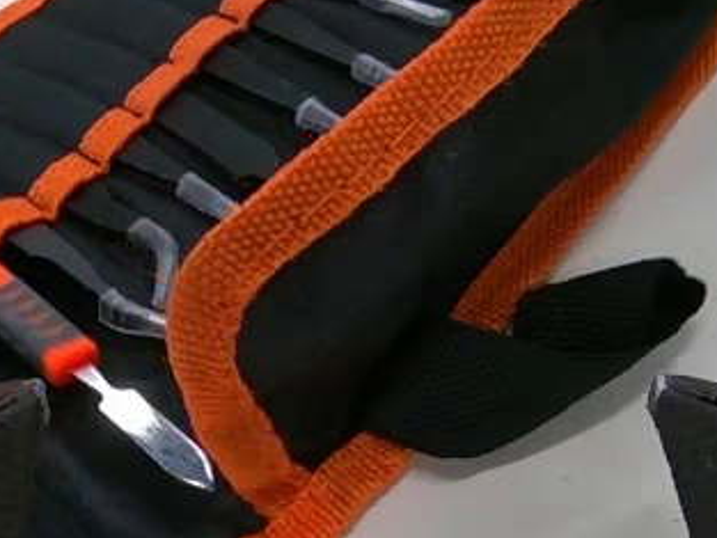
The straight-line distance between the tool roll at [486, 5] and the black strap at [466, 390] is 5.4 cm.
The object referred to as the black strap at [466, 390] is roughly 5.3 cm long.
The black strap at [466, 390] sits 13.2 cm from the camera.
